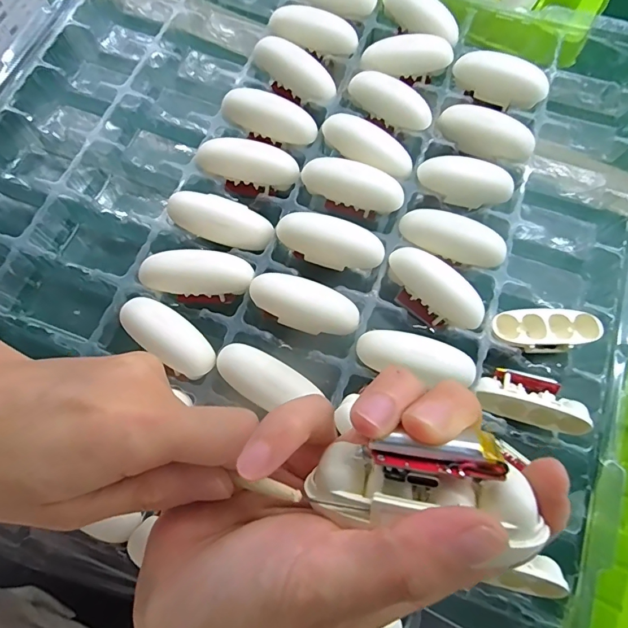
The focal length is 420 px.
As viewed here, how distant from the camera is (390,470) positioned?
11.5cm

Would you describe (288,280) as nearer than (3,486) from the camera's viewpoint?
No

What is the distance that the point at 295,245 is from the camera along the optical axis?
262 mm

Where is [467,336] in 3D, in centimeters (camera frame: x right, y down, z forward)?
(9.2, 1.4, 25.0)

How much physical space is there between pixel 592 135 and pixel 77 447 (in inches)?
15.58

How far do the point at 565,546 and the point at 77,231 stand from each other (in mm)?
351

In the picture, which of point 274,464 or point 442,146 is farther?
point 442,146

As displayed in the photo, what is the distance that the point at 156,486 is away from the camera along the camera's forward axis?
0.129m

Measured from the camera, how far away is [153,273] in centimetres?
24.6

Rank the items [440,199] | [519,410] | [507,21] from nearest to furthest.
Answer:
[519,410], [440,199], [507,21]

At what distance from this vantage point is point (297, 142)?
0.292 metres

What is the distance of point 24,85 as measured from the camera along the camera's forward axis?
303 mm

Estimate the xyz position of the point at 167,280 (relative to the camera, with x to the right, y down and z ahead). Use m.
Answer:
(-0.086, -0.019, 0.247)

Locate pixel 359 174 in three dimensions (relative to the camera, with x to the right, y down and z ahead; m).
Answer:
(0.029, -0.090, 0.271)

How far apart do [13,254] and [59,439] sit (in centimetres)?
18.8

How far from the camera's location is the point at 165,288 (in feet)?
0.822

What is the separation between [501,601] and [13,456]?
22.9 centimetres

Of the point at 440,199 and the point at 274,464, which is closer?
the point at 274,464

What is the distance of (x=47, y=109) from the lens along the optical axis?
0.320 meters

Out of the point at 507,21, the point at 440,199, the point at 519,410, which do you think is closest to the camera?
the point at 519,410

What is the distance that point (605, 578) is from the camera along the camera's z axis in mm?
220

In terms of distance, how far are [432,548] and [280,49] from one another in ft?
1.056

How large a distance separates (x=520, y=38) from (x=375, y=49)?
125mm
